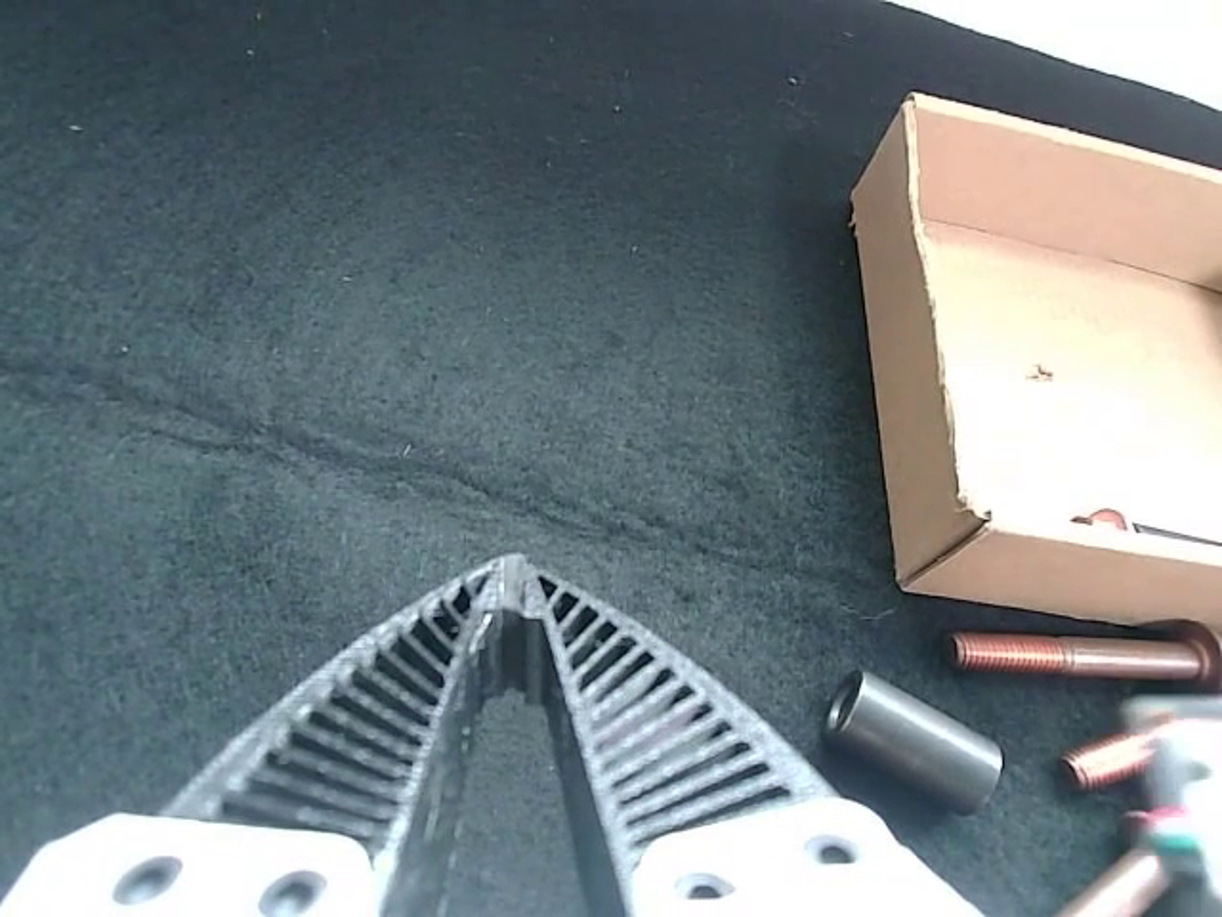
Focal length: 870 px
Along the camera's viewing axis, the sleeve near (915, 736) is 7 in out.
